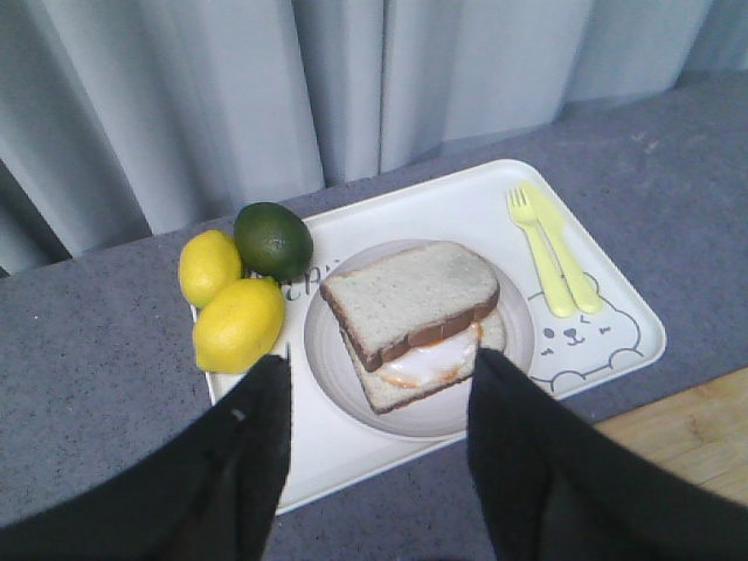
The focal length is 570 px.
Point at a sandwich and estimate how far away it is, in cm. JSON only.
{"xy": [416, 312], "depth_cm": 46.2}
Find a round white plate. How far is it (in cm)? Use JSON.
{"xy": [437, 417], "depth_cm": 46.1}
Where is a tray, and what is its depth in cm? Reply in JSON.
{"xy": [339, 450], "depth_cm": 44.7}
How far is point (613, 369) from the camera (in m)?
0.480
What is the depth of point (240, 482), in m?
0.082
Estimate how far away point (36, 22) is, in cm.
42.8
